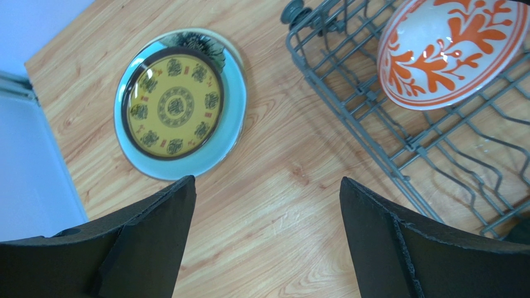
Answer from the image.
Would a 80 millimetres advance of the TCP along its approach vector fall short of the dish rack seen at (461, 139)?
Yes
sideways offset the dish rack seen at (461, 139) vs gripper
(Unit: millimeters) Count right as positive.
+212
